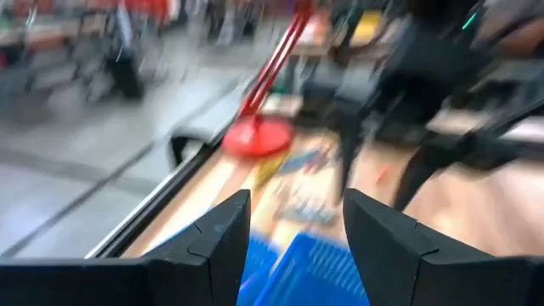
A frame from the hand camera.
> Tell me how far into the scene the blue basket near (314,280) sits, measured from the camera.
1: 52.7 centimetres 2: 84.9 centimetres 3: 32.7 centimetres
3
> To grab the blue basket near (314,280), do I steer left or right?
1: left 2: right
2
> In the wrist cam, what up/down offset separates the end effector's pointing axis from the blue basket near (314,280)?
1: down: 19.6 centimetres 2: up: 19.6 centimetres
1
